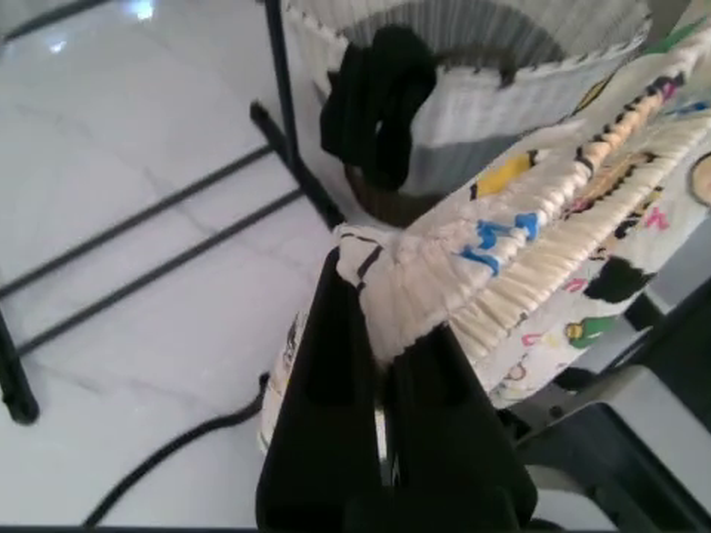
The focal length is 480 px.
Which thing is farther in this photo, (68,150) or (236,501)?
(68,150)

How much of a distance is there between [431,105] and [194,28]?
904 millimetres

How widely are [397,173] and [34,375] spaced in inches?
30.98

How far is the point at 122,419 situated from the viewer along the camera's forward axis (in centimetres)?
86.1

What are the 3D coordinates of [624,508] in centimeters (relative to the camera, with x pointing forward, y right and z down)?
(40.2, 21.9, 19.8)

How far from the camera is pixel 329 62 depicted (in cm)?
68.3

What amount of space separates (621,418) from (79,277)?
0.983 m

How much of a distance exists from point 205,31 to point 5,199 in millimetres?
660

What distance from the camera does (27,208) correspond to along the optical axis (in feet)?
3.394

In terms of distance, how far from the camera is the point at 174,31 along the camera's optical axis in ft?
4.132

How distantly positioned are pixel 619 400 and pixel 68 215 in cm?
108.5

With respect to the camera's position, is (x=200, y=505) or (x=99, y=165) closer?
(x=200, y=505)

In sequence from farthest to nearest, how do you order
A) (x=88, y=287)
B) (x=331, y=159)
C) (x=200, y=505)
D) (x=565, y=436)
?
(x=331, y=159)
(x=88, y=287)
(x=200, y=505)
(x=565, y=436)

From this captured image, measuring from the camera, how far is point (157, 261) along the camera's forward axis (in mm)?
994

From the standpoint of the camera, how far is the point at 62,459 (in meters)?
0.828

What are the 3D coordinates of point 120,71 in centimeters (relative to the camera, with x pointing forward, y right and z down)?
(119.9, -60.7, -50.5)

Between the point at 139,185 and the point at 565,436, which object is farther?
the point at 139,185

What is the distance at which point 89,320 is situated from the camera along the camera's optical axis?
0.934m

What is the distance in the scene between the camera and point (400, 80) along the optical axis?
581 millimetres

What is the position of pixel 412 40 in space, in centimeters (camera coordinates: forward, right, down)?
(58.7, 6.9, -27.5)

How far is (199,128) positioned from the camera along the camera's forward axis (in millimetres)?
1137

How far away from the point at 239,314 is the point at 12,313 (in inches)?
18.48

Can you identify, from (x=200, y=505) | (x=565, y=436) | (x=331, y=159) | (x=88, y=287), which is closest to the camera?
(x=565, y=436)
